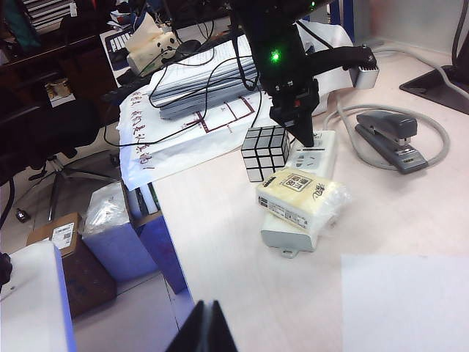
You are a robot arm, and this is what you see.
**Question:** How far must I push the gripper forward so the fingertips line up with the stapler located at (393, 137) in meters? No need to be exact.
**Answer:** 0.33 meters

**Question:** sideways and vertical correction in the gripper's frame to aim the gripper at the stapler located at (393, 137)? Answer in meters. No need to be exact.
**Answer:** right 0.20 meters, then down 0.10 meters

